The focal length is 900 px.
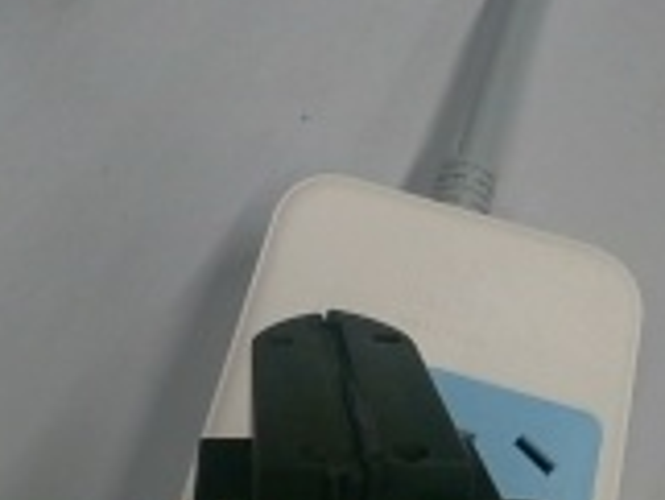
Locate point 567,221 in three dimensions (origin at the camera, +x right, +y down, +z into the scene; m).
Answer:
(0.052, -0.006, 0.210)

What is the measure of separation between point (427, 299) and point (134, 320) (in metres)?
0.063

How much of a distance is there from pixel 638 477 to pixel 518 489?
46mm

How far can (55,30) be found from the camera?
215 millimetres

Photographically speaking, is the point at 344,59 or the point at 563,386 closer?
the point at 563,386

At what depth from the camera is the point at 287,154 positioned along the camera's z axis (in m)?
0.209

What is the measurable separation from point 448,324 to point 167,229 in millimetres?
68

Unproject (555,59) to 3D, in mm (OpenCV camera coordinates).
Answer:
(53, -46, 229)

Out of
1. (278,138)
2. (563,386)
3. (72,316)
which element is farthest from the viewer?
(278,138)

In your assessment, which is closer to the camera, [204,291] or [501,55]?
[204,291]

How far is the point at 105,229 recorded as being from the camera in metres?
0.195

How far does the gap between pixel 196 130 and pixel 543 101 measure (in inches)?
3.27

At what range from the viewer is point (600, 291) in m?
0.171

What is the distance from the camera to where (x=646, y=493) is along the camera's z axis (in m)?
0.185

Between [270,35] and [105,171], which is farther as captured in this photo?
[270,35]

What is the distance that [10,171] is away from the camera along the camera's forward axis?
0.649 ft

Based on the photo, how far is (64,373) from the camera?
0.179 m

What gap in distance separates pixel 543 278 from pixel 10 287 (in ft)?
0.356

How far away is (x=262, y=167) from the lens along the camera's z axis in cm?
20.7

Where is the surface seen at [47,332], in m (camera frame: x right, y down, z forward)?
(-0.060, 0.017, 0.183)

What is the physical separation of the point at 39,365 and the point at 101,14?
9.0 cm

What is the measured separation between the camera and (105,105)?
0.208 m

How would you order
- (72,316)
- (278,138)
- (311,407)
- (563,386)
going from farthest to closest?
(278,138) → (72,316) → (563,386) → (311,407)
